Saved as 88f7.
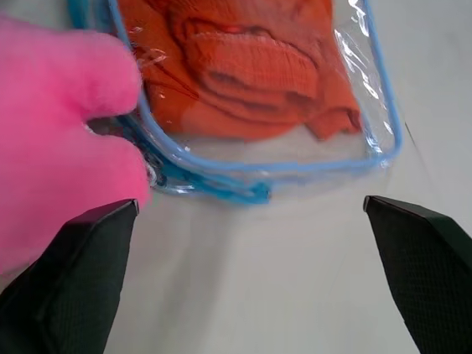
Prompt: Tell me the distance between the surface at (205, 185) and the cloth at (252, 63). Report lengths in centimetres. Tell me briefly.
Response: Close to 7.5cm.

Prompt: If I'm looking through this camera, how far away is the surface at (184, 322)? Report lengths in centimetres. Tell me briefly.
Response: 15.6cm, roughly.

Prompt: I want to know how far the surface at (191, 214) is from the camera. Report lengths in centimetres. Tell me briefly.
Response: The surface at (191, 214) sits about 17.7cm away.

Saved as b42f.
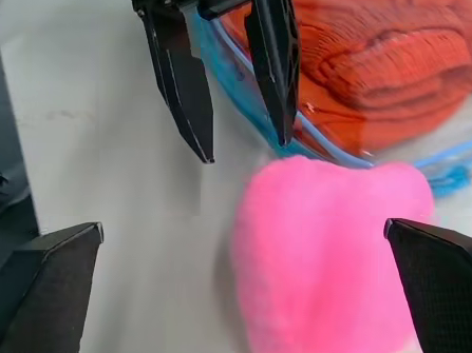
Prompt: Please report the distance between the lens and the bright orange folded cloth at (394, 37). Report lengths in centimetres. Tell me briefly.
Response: About 26.8cm from the camera.

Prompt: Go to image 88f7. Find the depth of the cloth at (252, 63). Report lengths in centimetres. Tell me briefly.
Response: The cloth at (252, 63) sits about 18.9cm away.

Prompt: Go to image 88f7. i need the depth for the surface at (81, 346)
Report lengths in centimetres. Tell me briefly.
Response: Looks like 6.5cm.

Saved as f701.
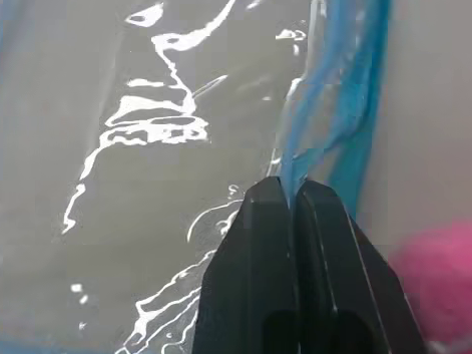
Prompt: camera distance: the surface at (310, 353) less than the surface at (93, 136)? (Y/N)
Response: Y.

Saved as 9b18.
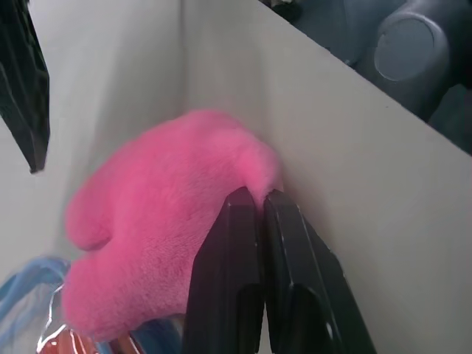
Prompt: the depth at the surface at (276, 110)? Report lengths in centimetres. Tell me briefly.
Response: Approximately 17.5cm.

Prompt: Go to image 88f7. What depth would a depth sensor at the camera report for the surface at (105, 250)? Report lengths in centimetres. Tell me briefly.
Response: 7.7cm, roughly.

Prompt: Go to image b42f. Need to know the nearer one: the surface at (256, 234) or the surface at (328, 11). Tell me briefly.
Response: It's the surface at (256, 234).

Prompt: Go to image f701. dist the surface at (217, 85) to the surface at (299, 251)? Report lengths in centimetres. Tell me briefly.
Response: Roughly 7.6cm.

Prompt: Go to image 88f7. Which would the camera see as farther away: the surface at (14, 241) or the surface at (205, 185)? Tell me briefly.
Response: The surface at (205, 185), by depth.

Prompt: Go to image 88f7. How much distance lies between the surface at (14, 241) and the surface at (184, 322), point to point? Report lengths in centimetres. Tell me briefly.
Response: Best guess: 8.5cm.

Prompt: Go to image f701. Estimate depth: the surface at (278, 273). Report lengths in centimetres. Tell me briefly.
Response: Roughly 6.2cm.

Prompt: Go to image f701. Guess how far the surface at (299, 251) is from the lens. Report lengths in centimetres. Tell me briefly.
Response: The surface at (299, 251) sits about 7.3cm away.

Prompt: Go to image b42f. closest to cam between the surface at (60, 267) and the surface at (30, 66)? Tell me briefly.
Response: The surface at (60, 267) is closest.

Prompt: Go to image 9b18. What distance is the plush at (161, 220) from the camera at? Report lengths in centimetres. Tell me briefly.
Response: Looks like 9.2cm.

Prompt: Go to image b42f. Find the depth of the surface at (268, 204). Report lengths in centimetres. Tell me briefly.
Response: Close to 16.9cm.

